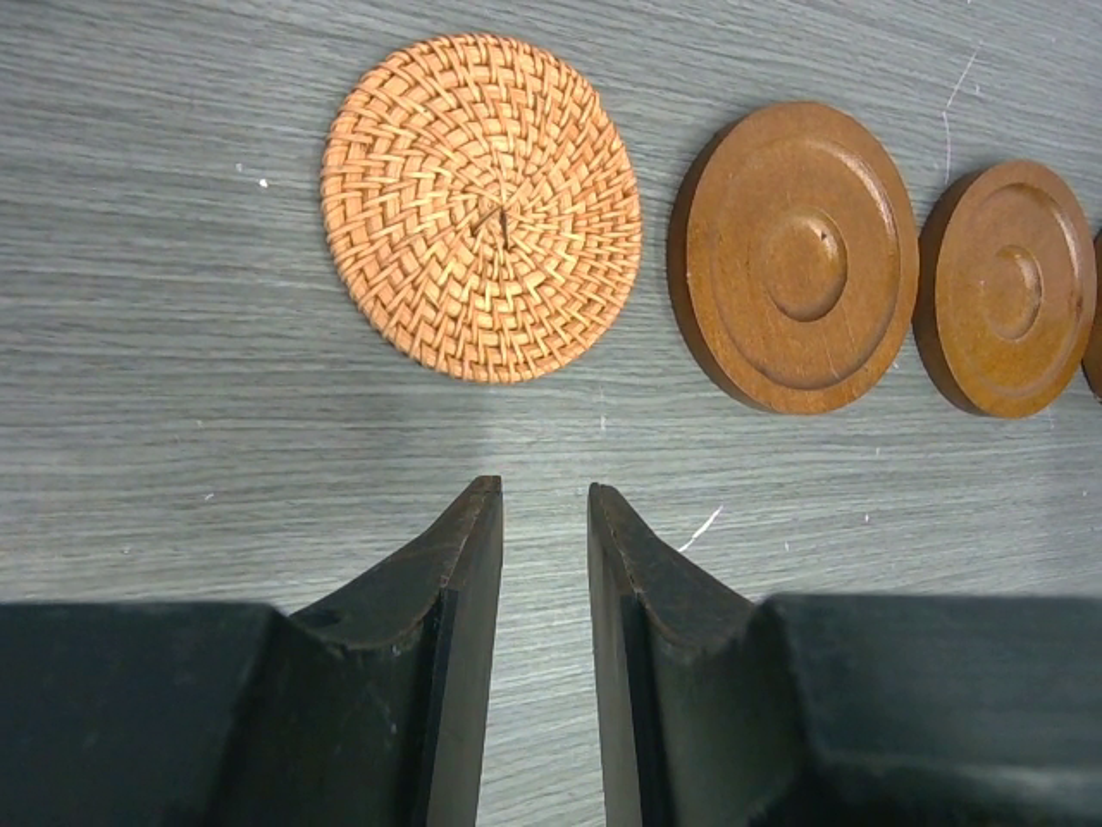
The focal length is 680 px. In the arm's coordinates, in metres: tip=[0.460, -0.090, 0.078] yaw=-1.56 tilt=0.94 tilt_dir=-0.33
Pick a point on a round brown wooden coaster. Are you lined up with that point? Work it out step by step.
Round brown wooden coaster: pixel (1004, 314)
Where the gripper would land if it went straight down: (463, 469)
Gap right in the picture ≈ 0.242 m
Gap up in the picture ≈ 0.060 m
Picture right, in the arm's axes = (cos(yaw), sin(yaw)) = (cos(-1.56), sin(-1.56)) = (0.011, -1.000)
Picture up, in the arm's axes = (-sin(yaw), cos(yaw)) = (1.000, 0.011)
Move = gap right × picture right + gap up × picture up = 0.242 × (0.011, -1.000) + 0.060 × (1.000, 0.011) = (0.063, -0.241) m
Target = tip + move = (0.460, -0.090) + (0.063, -0.241) = (0.523, -0.331) m
Distance to move = √(0.063² + (-0.241)²) = 0.249 m
Lined up (within 0.02 m)? 0.249 ≥ 0.02, so no
